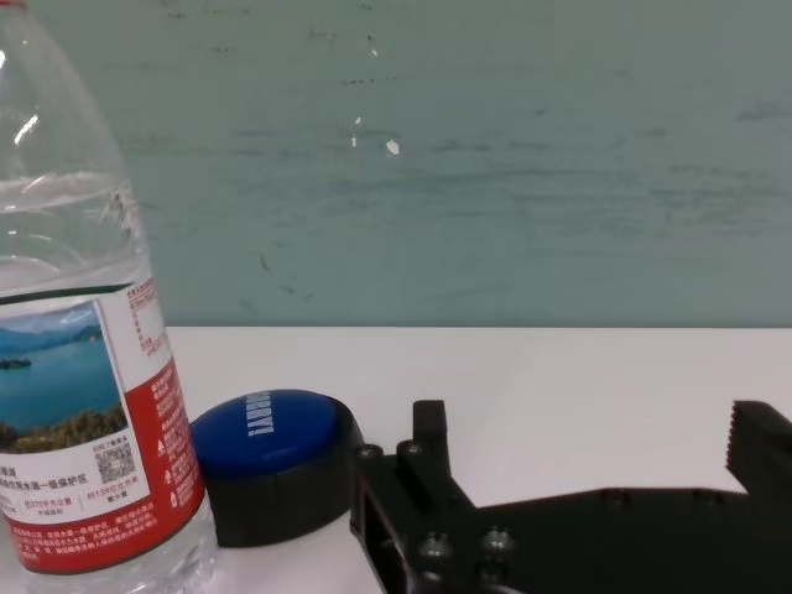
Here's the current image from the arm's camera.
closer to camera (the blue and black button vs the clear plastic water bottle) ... The clear plastic water bottle.
